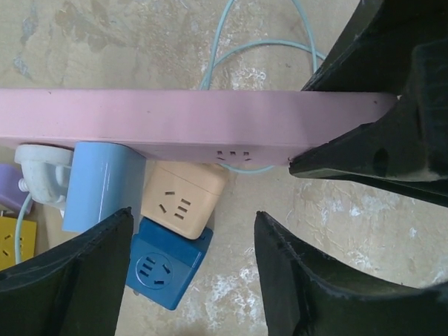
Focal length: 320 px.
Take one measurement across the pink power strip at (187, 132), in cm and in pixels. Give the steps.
True size ≈ 3.6 cm
Endpoints: (187, 161), (188, 90)
Size in pixels = √((188 − 187)² + (161 − 90)²) = 71 px
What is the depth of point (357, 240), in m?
0.29
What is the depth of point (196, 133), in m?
0.14
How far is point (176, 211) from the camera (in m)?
0.25
